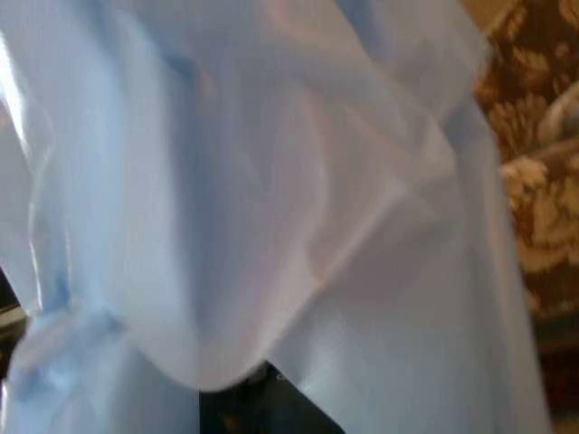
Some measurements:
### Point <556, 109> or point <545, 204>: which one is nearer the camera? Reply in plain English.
Out of point <556, 109> and point <545, 204>, closest to the camera is point <545, 204>.

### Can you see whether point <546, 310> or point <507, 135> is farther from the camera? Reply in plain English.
From the camera's viewpoint, the farther of point <546, 310> and point <507, 135> is point <507, 135>.

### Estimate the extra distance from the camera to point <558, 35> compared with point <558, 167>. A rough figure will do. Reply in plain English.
The distance from the camera to point <558, 35> minus the distance to point <558, 167> comes out to 50 centimetres.

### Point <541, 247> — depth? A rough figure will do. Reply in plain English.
From the viewpoint of this photo, point <541, 247> is 55 centimetres away.

